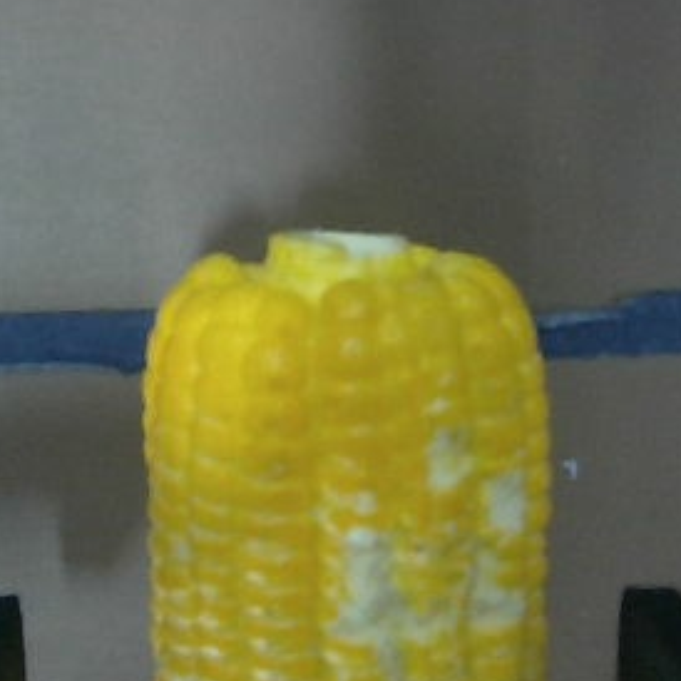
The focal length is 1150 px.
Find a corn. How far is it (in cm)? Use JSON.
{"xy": [349, 428], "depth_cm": 13.1}
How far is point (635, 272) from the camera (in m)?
0.175
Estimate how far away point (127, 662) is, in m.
0.181
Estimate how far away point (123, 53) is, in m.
0.170
